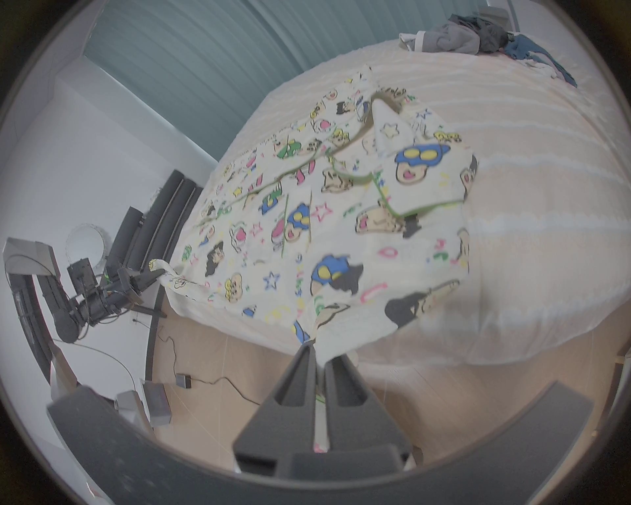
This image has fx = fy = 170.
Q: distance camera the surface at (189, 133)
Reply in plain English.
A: The camera is separated from the surface at (189, 133) by 145.8 cm.
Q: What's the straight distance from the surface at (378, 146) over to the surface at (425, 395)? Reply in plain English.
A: The segment joining the surface at (378, 146) and the surface at (425, 395) has a length of 60.7 cm.
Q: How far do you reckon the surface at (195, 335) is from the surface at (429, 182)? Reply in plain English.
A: A straight line from the surface at (195, 335) to the surface at (429, 182) would be 142.7 cm long.
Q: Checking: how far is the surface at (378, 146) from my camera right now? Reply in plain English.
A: Along the camera's viewing axis, the surface at (378, 146) is 17.1 cm out.
